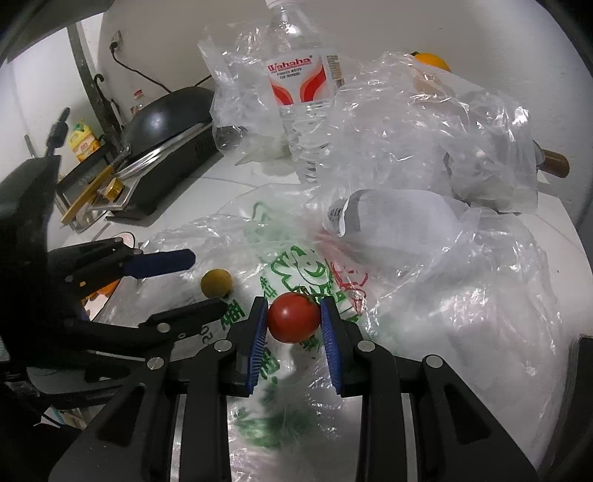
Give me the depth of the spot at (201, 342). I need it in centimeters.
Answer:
Roughly 15.8 cm
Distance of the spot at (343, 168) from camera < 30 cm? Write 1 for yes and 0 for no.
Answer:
1
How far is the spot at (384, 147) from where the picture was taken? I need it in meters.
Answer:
Roughly 0.118 m
